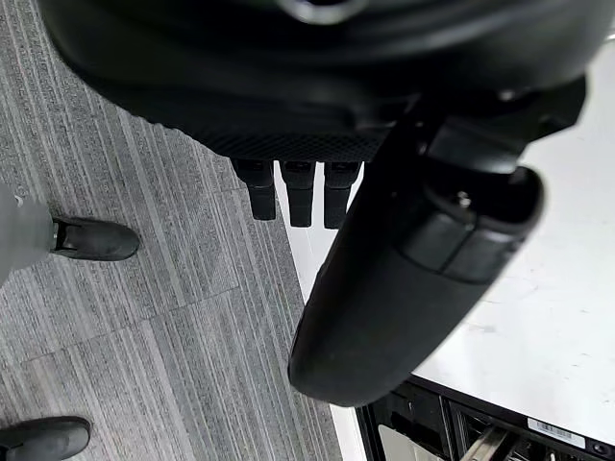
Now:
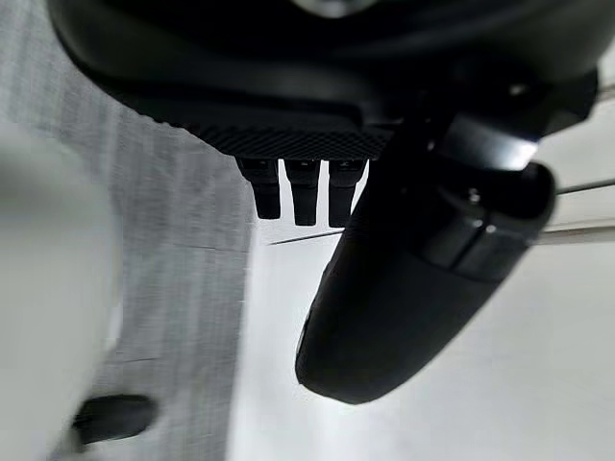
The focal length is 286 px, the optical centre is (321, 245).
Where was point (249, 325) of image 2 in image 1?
[310, 232]
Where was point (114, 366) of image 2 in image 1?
[219, 294]
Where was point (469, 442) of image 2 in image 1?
hidden
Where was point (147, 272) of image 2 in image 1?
[213, 215]
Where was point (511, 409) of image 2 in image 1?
[559, 155]
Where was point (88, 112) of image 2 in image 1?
hidden
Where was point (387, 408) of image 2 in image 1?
hidden
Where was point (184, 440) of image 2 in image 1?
[285, 334]
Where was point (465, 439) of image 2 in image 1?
hidden
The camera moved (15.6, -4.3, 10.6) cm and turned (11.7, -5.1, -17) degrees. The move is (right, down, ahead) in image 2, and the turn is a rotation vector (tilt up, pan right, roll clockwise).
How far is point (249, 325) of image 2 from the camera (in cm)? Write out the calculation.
Match in image 1: (310, 232)
Lens distortion: small
With the camera's turn undone = (310, 232) rotated by (-11.7, 5.1, 17) degrees = (331, 291)
Disparity in x = 331 - 249 = 82 px
Pixels from centre = 331 - 321 = 10 px
Depth = (focal length · move right - pixels from centre · move ahead) / disparity = (286 · 15.6 - 10 · 10.6) / 82 = (4461.6 - 106) / 82 = 4355.6 / 82 = 53.1 cm
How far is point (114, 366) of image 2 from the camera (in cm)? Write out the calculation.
Match in image 1: (219, 294)
Lens distortion: small
With the camera's turn undone = (219, 294) rotated by (-11.7, 5.1, 17) degrees = (224, 324)
Disparity in x = 224 - 114 = 110 px
Pixels from centre = 224 - 321 = -97 px
Depth = (focal length · move right - pixels from centre · move ahead) / disparity = (286 · 15.6 - (-97) · 10.6) / 110 = (4461.6 - (-1028.2)) / 110 = 5489.8 / 110 = 49.9 cm
